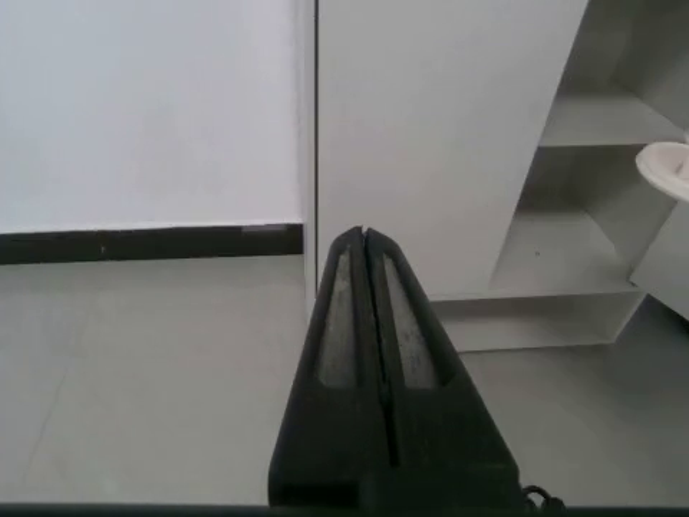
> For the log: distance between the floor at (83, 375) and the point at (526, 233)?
66.2 cm
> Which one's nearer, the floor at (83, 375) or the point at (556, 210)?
the floor at (83, 375)
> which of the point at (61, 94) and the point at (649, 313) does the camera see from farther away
the point at (649, 313)
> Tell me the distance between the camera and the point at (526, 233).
70.0 cm
